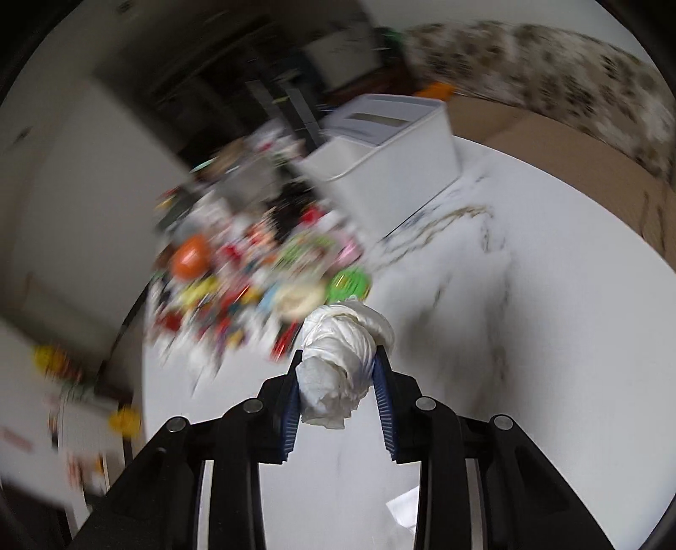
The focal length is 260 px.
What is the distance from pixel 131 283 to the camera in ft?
8.467

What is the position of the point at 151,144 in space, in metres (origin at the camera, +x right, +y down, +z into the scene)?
(-2.003, -1.577, 1.857)

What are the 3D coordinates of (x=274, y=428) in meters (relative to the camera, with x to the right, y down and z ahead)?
(-0.020, 0.041, 0.071)

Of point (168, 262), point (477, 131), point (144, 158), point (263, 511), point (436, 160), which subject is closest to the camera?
point (263, 511)

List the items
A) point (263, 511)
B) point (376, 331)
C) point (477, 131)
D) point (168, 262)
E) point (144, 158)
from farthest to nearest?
point (144, 158), point (477, 131), point (168, 262), point (263, 511), point (376, 331)

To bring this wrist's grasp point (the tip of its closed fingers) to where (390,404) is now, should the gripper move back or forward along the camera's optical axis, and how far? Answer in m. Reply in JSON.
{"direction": "back", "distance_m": 0.048}

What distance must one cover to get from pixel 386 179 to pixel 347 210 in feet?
0.192

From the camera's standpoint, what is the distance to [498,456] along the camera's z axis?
50 mm

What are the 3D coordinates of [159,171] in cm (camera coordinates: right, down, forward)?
(-198.6, -133.0, 208.7)

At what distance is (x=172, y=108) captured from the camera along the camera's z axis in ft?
9.700

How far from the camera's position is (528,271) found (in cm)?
20.1

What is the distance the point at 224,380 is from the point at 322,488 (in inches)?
8.01

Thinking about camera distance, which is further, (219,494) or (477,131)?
(477,131)

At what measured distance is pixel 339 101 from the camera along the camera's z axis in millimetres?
1277

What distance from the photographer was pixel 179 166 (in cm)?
219.6

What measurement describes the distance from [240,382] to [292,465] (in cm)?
13.3

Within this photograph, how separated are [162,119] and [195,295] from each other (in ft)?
16.143

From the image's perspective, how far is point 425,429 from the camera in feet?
0.225

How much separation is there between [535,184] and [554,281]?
0.139 metres

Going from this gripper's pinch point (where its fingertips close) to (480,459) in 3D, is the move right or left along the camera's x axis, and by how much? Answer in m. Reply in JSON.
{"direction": "right", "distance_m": 0.041}

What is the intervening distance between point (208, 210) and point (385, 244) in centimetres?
34.0

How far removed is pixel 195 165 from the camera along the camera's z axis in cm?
248.7

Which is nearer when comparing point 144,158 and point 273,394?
point 273,394

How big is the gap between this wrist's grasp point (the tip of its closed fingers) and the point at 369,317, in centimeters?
2.8

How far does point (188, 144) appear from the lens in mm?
2307

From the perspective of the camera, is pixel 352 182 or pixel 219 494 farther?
pixel 352 182

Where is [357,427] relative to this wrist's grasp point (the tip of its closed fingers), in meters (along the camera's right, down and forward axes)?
(0.013, 0.084, 0.085)
